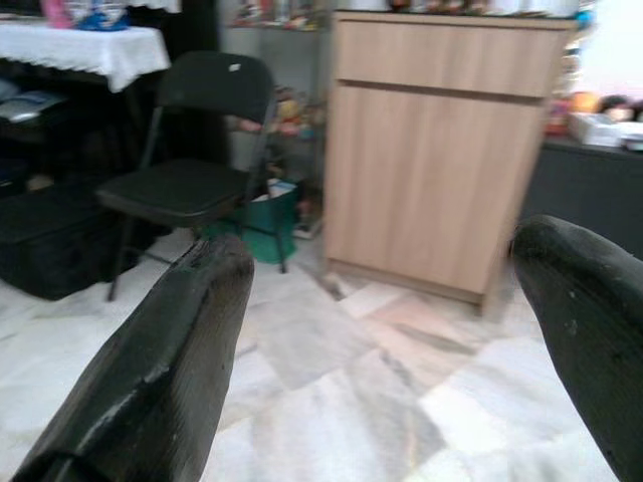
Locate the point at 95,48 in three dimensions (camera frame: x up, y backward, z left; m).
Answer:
(0.570, -1.229, 0.689)

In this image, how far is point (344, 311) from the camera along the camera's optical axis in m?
1.304

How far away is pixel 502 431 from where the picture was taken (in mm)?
976

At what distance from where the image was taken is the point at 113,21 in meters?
1.320

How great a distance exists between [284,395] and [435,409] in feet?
1.256

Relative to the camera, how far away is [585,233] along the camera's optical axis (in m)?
0.082

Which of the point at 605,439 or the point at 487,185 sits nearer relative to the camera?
the point at 605,439

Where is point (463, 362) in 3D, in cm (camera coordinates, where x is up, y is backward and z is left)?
(-36.1, -115.4, -40.4)

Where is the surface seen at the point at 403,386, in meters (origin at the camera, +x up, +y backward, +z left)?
(-0.399, -1.072, -0.215)

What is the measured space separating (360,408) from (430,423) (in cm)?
17.3

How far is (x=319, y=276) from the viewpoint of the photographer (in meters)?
1.458

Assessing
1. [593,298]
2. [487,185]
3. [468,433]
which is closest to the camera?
[593,298]

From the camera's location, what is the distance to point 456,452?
0.929 m

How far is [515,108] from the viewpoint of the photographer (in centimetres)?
102.7

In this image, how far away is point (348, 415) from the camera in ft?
3.249

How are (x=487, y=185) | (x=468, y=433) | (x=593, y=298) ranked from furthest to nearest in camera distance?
(x=487, y=185)
(x=468, y=433)
(x=593, y=298)

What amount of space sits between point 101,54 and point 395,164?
94.4 centimetres

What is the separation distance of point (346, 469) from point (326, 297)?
564 mm

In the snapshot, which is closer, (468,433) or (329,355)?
(468,433)

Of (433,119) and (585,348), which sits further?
(433,119)

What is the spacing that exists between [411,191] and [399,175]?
61 mm

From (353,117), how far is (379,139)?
10.0cm

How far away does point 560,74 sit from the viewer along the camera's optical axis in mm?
965
